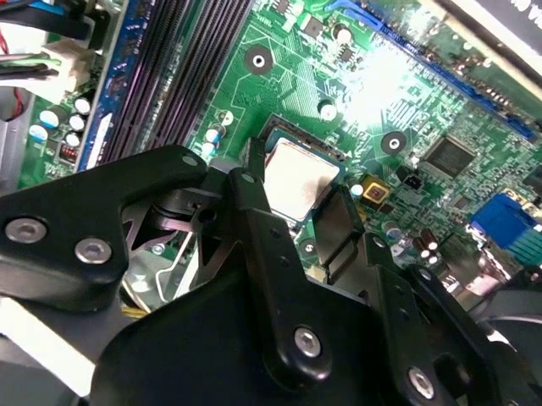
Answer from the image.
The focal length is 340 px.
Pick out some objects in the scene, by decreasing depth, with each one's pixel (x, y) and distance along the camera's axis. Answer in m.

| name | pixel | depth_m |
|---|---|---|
| green motherboard | [42, 161] | 0.167 |
| green motherboard | [438, 156] | 0.164 |
| white cable connector | [74, 69] | 0.126 |

